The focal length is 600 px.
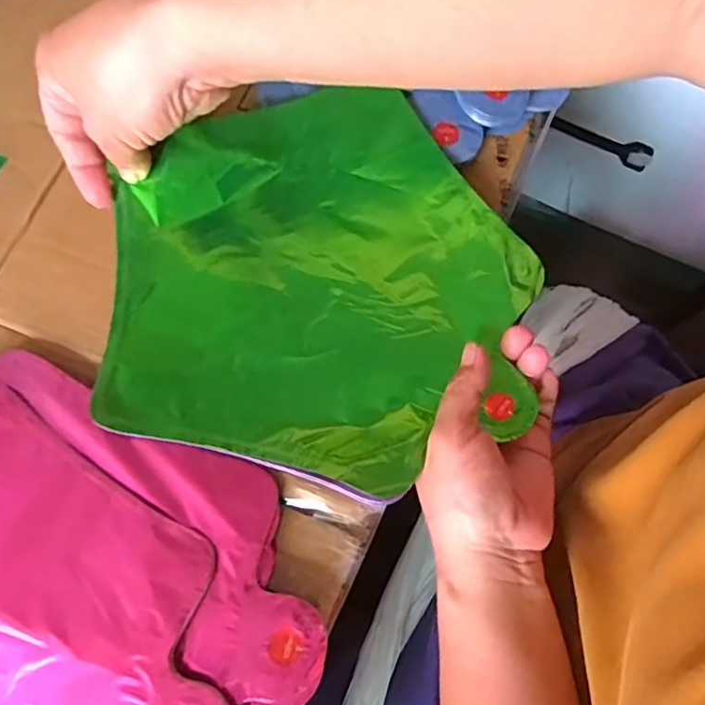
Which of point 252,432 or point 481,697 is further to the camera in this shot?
point 252,432

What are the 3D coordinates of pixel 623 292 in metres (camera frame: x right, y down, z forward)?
(0.418, -0.089, 0.890)

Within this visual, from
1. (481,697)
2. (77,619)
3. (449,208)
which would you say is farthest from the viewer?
(449,208)

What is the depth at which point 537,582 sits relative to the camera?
0.914ft

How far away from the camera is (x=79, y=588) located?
28.6cm

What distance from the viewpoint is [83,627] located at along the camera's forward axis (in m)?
0.279

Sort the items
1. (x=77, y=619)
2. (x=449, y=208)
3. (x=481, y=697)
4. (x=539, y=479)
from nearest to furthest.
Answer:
(x=481, y=697) → (x=77, y=619) → (x=539, y=479) → (x=449, y=208)

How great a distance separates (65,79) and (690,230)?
583mm

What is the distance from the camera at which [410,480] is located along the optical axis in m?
0.299

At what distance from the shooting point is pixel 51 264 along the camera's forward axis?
1.194ft

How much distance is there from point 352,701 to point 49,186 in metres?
0.404

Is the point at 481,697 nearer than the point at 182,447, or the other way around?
the point at 481,697

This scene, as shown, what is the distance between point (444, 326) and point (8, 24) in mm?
339

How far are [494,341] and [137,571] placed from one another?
8.30 inches

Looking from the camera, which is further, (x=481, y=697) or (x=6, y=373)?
(x=6, y=373)

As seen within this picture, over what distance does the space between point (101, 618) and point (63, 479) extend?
0.069 m

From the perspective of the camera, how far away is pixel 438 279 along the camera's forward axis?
13.21 inches

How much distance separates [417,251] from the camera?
0.342 m

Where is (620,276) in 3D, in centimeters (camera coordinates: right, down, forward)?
(39.3, -10.8, 84.6)

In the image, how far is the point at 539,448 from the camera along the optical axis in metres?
0.321

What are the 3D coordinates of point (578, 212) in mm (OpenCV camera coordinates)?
(258, -155, 666)

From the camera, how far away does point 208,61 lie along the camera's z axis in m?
0.270

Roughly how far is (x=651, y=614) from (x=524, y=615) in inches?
2.86
